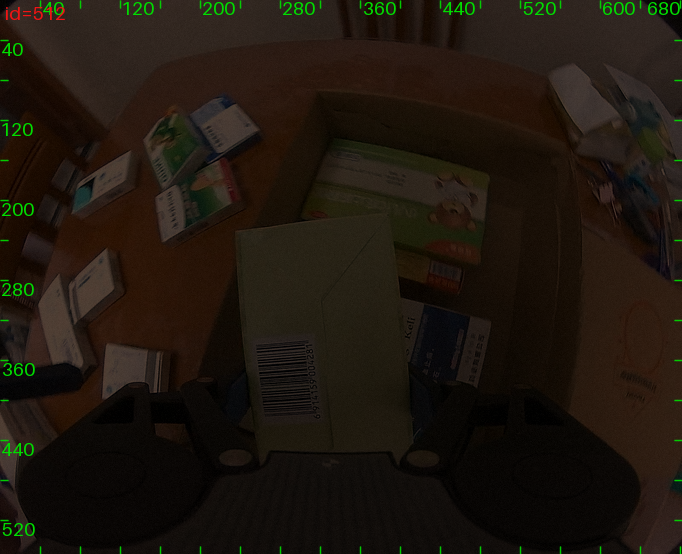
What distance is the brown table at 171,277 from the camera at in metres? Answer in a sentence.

The brown table at 171,277 is at a depth of 0.313 metres.

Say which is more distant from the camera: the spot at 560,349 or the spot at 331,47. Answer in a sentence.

As for the spot at 560,349 and the spot at 331,47, the farther away is the spot at 331,47.

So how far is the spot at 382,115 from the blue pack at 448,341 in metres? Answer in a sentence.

The blue pack at 448,341 lies at a distance from the spot at 382,115 of about 0.189 metres.

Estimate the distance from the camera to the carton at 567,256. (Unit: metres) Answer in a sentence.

From the lens, the carton at 567,256 is about 0.184 metres away.

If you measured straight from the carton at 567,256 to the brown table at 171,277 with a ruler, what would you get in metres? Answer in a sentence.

In the real scene, the carton at 567,256 and the brown table at 171,277 are separated by 0.370 metres, point to point.

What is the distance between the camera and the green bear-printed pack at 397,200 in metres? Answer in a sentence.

In this image, the depth of the green bear-printed pack at 397,200 is roughly 0.247 metres.

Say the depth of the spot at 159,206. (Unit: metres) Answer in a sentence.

The depth of the spot at 159,206 is 0.316 metres.

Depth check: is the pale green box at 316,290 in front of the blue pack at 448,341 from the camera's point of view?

Yes.

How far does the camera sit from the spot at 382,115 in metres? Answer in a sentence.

Measured from the camera, the spot at 382,115 is 0.231 metres away.

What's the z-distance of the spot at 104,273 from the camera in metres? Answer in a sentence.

From where the picture was taken, the spot at 104,273 is about 0.304 metres away.

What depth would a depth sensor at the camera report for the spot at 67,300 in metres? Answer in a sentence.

The camera is separated from the spot at 67,300 by 0.304 metres.

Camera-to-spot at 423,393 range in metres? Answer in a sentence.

As far as I can tell, the spot at 423,393 is 0.102 metres from the camera.

